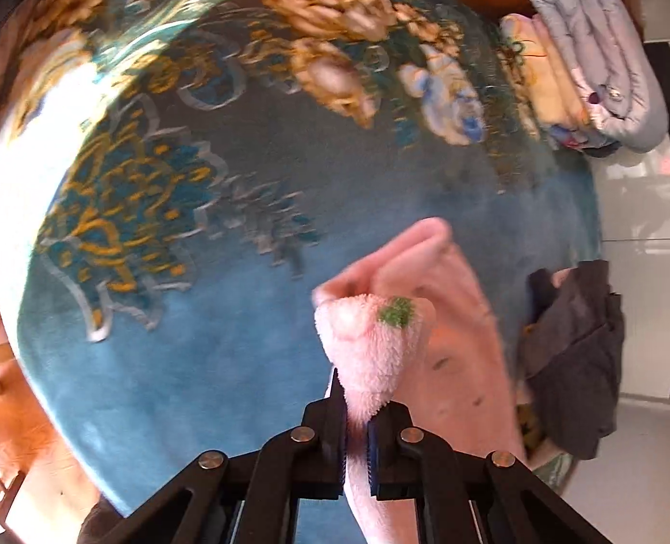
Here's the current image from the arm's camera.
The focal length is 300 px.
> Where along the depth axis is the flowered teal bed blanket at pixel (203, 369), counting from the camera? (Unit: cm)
19.6 cm.
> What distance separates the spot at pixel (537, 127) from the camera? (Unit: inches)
22.3 in or so.
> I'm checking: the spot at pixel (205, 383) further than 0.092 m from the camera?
yes
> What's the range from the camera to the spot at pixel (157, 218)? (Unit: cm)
About 18.4 cm.
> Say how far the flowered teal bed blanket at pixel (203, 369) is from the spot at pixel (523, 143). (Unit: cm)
roughly 68.8 cm
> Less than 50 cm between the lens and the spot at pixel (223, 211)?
yes
